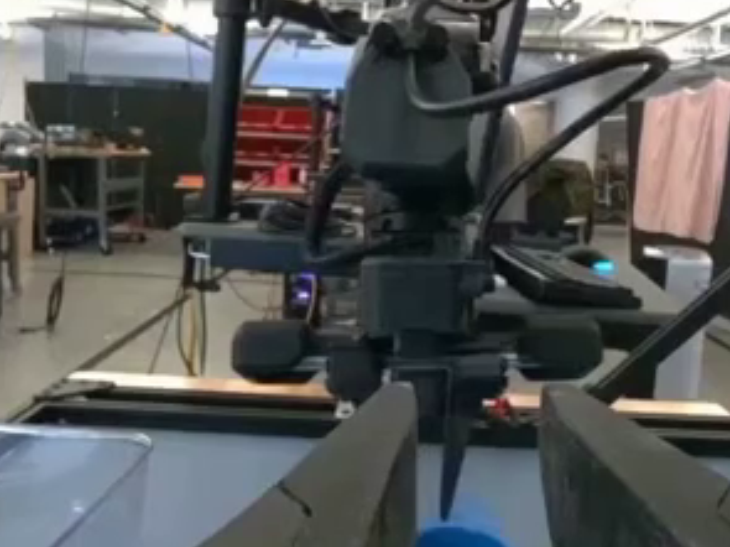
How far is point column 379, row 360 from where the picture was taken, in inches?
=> 16.8
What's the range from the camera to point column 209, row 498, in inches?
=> 25.8
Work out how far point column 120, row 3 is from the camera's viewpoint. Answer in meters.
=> 5.868
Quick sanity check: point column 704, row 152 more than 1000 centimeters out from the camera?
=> no
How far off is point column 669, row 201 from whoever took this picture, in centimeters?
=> 553.9
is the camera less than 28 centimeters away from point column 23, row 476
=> no
